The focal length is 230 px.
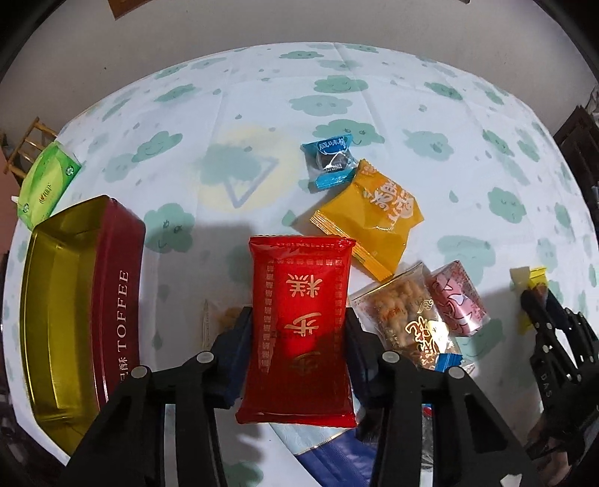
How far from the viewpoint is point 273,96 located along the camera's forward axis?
22.2 cm

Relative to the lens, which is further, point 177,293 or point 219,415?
point 177,293

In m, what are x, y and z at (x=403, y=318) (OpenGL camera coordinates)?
(0.064, -0.039, -0.128)

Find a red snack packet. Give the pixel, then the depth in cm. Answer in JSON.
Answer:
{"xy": [299, 284], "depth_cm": 10.7}

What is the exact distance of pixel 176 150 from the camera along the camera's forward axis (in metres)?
0.20

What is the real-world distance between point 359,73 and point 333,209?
0.25 meters

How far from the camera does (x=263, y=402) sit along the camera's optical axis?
8.9 centimetres

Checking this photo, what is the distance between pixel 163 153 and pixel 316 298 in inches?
8.83

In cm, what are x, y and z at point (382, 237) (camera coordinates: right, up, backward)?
(5.3, 1.1, -14.0)

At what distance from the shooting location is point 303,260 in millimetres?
109

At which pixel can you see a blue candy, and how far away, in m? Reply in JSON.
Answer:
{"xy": [331, 159], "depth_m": 0.163}

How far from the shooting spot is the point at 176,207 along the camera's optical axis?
0.18 m

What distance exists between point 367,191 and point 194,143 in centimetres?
17.9

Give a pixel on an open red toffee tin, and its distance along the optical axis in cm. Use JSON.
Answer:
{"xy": [119, 299], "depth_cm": 12.9}

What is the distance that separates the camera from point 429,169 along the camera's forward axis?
7.25 inches

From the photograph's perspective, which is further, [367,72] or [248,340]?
[367,72]

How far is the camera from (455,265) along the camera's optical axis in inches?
4.86

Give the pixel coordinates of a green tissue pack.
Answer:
(46, 187)

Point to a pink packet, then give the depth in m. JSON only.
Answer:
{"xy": [456, 299], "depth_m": 0.116}

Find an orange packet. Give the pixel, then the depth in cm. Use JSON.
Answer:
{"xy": [370, 221], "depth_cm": 14.0}

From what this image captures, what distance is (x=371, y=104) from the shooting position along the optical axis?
0.706ft

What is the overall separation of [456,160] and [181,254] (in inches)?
11.02

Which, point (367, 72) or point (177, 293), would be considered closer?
point (177, 293)
